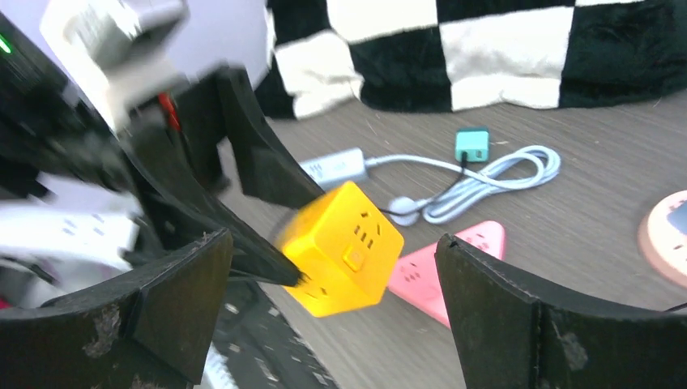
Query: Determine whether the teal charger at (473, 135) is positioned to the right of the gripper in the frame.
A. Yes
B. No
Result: A. Yes
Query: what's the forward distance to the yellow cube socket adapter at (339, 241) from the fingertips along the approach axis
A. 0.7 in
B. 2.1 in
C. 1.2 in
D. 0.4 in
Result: C. 1.2 in
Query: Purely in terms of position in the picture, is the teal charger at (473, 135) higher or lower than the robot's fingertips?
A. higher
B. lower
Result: A. higher
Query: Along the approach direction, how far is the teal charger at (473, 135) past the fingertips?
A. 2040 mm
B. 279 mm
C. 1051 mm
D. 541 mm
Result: B. 279 mm
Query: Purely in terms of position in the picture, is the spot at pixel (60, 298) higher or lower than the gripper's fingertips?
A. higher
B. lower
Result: B. lower
